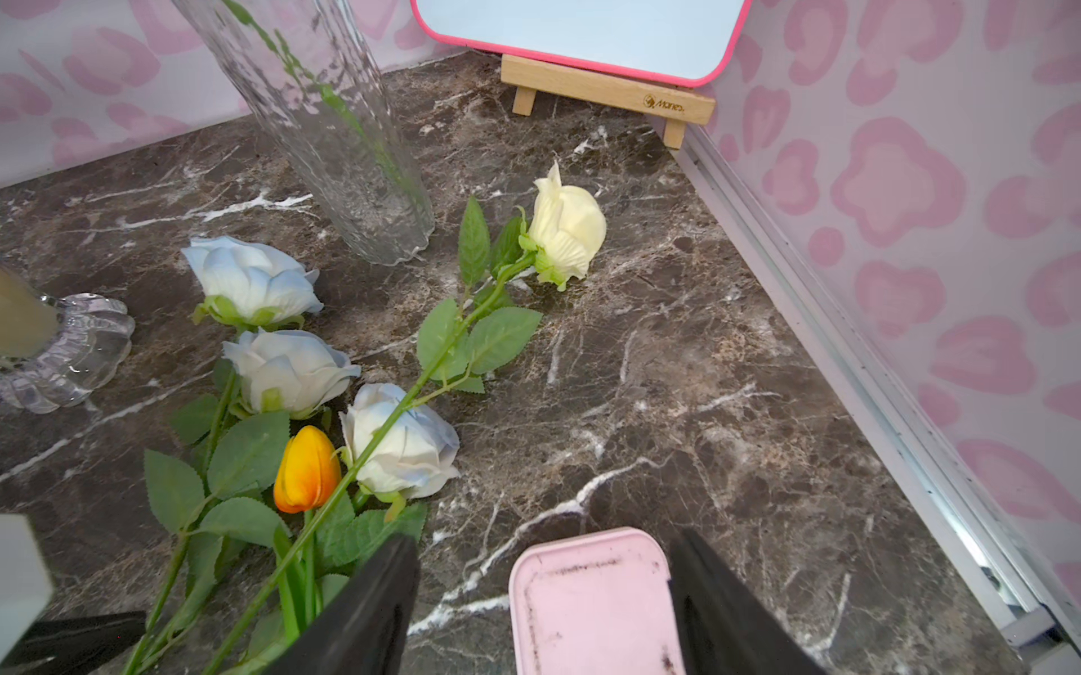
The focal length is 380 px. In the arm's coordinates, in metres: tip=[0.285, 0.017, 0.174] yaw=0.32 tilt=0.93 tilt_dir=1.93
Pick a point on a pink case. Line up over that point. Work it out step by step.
Pink case: at (590, 602)
Spot straight below the gripper: (551, 548)
Error right in the image: about 0.020 m
Error up in the image: about -0.025 m
Image right, in the arm's axes = (cos(yaw), sin(yaw)) = (cos(0.32), sin(0.32)) = (0.949, 0.315)
Image up, in the arm's axes = (-sin(yaw), cos(yaw)) = (-0.315, 0.949)
Move = error right * image right + error up * image up = 0.020 * (0.949, 0.315) + (-0.025) * (-0.315, 0.949) = (0.027, -0.017) m
Target = tip + move = (0.285, 0.017) + (0.027, -0.017) = (0.312, 0.000) m
Length of the move = sqrt(0.027^2 + (-0.017)^2) = 0.032 m
Already lined up (within 0.02 m)? 0.032 >= 0.02, so no
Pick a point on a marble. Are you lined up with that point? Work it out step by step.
Marble: at (671, 408)
Spot straight below the gripper: (551, 548)
Error right in the image: about 0.087 m
Error up in the image: about 0.084 m
Image right, in the arm's axes = (cos(yaw), sin(yaw)) = (cos(0.32), sin(0.32)) = (0.949, 0.315)
Image up, in the arm's axes = (-sin(yaw), cos(yaw)) = (-0.315, 0.949)
Move = error right * image right + error up * image up = 0.087 * (0.949, 0.315) + 0.084 * (-0.315, 0.949) = (0.056, 0.107) m
Target = tip + move = (0.285, 0.017) + (0.056, 0.107) = (0.341, 0.124) m
Length of the move = sqrt(0.056^2 + 0.107^2) = 0.121 m
Lined up (within 0.02 m)? 0.121 >= 0.02, so no
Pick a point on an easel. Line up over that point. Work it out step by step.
Easel: at (608, 87)
Spot straight below the gripper: (551, 548)
Error right in the image: about 0.056 m
Error up in the image: about 0.342 m
Image right, in the arm's axes = (cos(yaw), sin(yaw)) = (cos(0.32), sin(0.32)) = (0.949, 0.315)
Image up, in the arm's axes = (-sin(yaw), cos(yaw)) = (-0.315, 0.949)
Move = error right * image right + error up * image up = 0.056 * (0.949, 0.315) + 0.342 * (-0.315, 0.949) = (-0.055, 0.342) m
Target = tip + move = (0.285, 0.017) + (-0.055, 0.342) = (0.230, 0.359) m
Length of the move = sqrt((-0.055)^2 + 0.342^2) = 0.346 m
Already lined up (within 0.02 m)? 0.346 >= 0.02, so no
